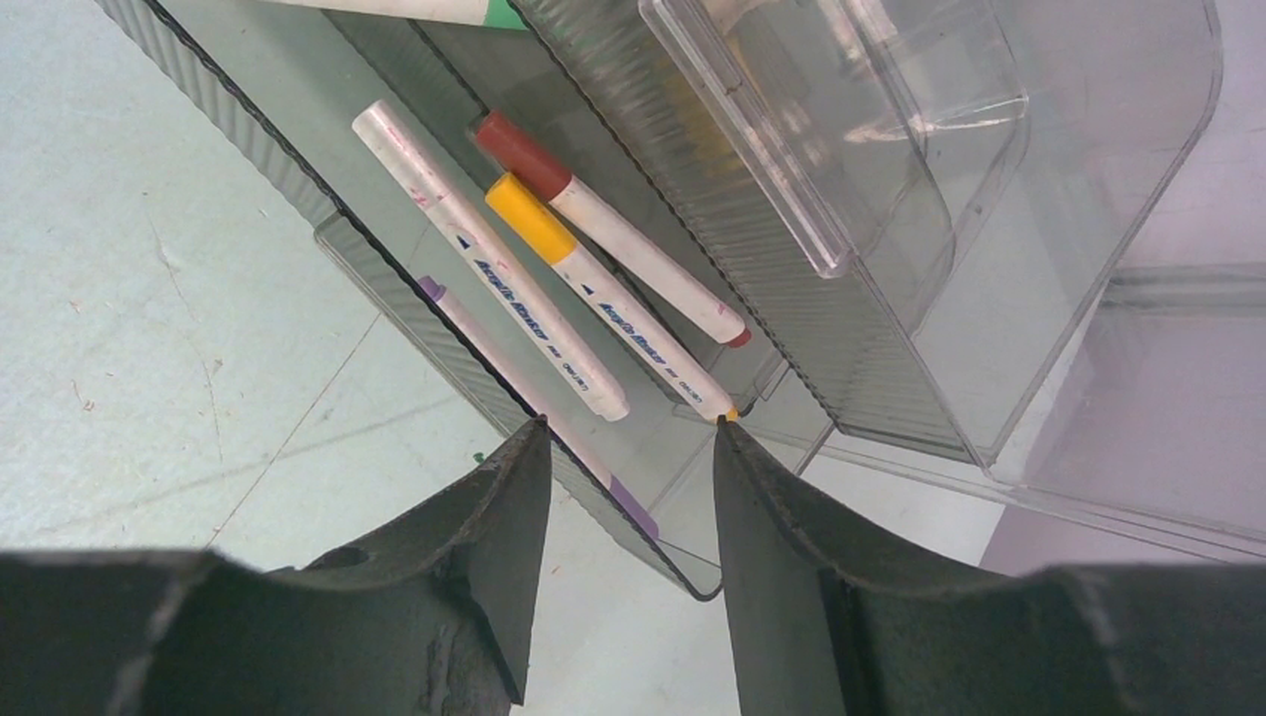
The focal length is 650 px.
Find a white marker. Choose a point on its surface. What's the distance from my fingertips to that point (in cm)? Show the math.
Where the fingertips would meet: at (631, 431), depth: about 14.9 cm
White marker: at (384, 134), depth: about 17.4 cm
Ahead = object depth - fingertip depth = 17.4 - 14.9 = 2.5 cm
Right of the fingertips: about -6.8 cm
Down from the fingertips: about -7.8 cm
Straight-line distance = sqrt(ahead^2 + right^2 + down^2) = sqrt(2.5^2 + (-6.8)^2 + (-7.8)^2) = 10.6 cm
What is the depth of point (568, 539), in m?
0.293
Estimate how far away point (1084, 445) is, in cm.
52.1
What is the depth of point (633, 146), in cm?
16.5
